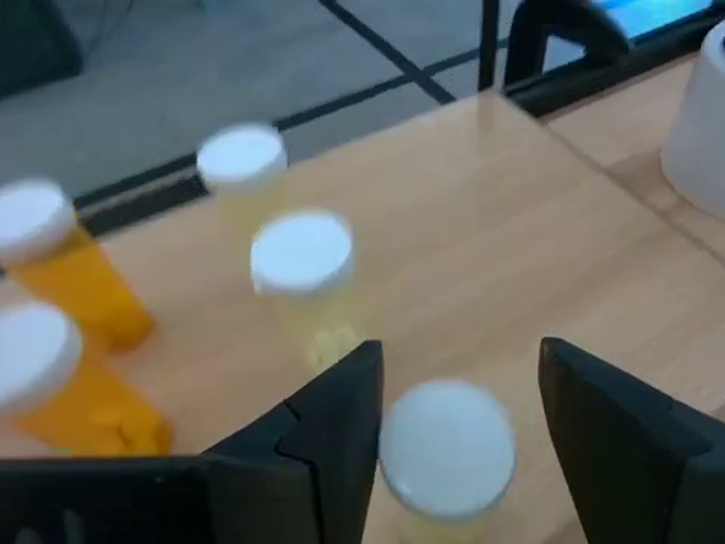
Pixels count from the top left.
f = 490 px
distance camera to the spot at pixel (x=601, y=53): 33.5 cm
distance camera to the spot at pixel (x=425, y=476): 8.6 cm
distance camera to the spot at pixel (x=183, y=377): 18.1 cm
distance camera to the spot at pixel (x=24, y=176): 179.8 cm
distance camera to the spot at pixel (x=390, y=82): 187.1 cm
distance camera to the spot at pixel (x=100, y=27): 243.7 cm
